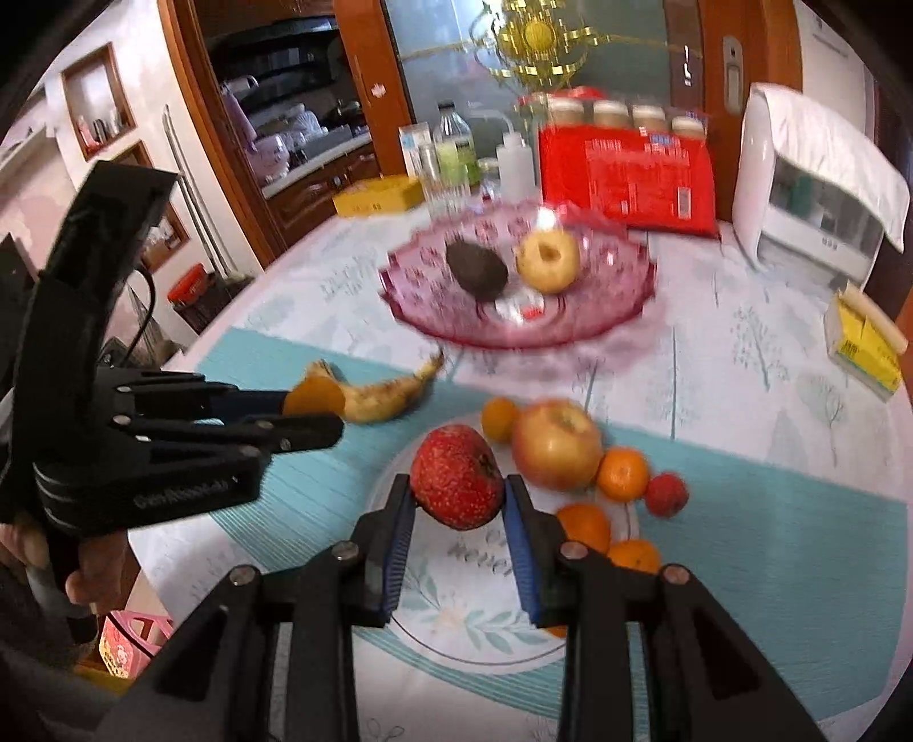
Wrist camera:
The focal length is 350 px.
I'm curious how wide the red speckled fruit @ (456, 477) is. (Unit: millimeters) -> In reality, the red speckled fruit @ (456, 477) is 28 millimeters wide.
